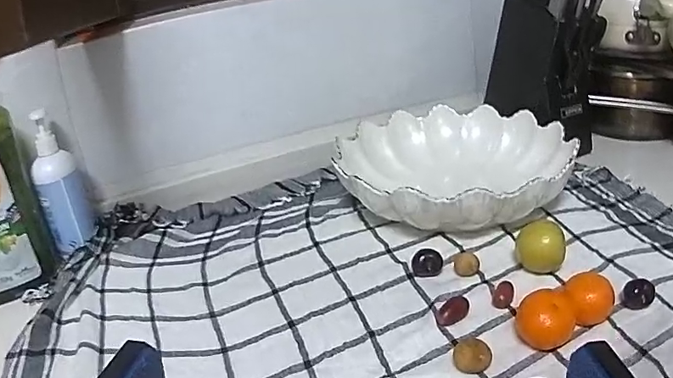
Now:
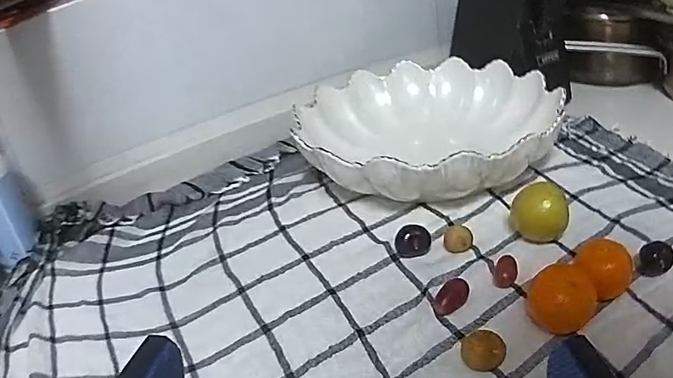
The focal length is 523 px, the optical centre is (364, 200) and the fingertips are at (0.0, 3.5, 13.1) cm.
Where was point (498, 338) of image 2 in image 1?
[485, 347]
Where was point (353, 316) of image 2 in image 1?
[367, 320]
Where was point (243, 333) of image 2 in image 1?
[272, 326]
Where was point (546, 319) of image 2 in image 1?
[531, 336]
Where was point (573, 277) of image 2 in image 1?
[556, 301]
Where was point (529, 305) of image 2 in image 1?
[517, 323]
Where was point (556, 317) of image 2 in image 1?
[538, 335]
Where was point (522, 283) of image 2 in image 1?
[515, 305]
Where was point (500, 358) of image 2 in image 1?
[485, 363]
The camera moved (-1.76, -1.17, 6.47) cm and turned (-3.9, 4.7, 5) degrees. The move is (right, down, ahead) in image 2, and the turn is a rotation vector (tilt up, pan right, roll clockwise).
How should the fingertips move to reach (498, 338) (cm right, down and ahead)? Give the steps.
In image 1: (485, 347)
Lens distortion: small
Without the rotation = (485, 347) rotated by (3.9, -4.7, -5) degrees = (449, 298)
Shift in x = 449 - 498 = -49 px
Pixels from centre = 449 - 364 = 85 px
Depth = (focal length * move right - pixels from centre * move ahead) / shift = (523 * (-1.76) - 85 * 6.47) / (-49) = (-920.48 - 549.95) / (-49) = -1470.43 / (-49) = 30.0 cm
Right of the camera: about 8.0 cm
Down from the camera: about 8.3 cm
From the fingertips = (right, down, depth) - fingertips = (8.0, 8.3, 30.0) - (0.0, 3.5, 13.1) = (8.0, 4.8, 16.9) cm
If I closed now, would that point be between the fingertips? no
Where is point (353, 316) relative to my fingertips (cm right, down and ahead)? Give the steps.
In image 1: (367, 320)
Lens distortion: small
Without the rotation = (367, 320) rotated by (3.9, -4.7, -5) degrees = (333, 284)
Shift in y = 284 - 316 = -32 px
Pixels from centre = 284 - 200 = 84 px
Depth = (focal length * move down - pixels from centre * move ahead) / shift = (523 * (-1.17) - 84 * 6.47) / (-32) = (-611.91 - 543.48) / (-32) = -1155.39 / (-32) = 36.1 cm
Right of the camera: about -0.8 cm
Down from the camera: about 8.2 cm
From the fingertips = (right, down, depth) - fingertips = (-0.8, 8.2, 36.1) - (0.0, 3.5, 13.1) = (-0.8, 4.7, 23.0) cm
If I closed now, would that point be between the fingertips? no
